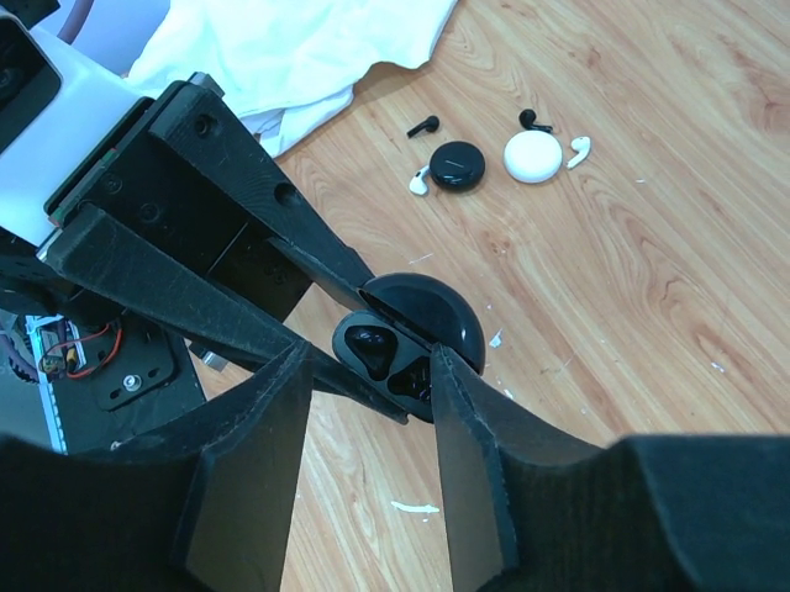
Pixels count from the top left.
As viewed by the camera, the black earbud near (527, 116) sits, relative to the gripper fingers, on the right.
To bring the white earbud near (580, 144) to the horizontal middle of the image, push it to the left.
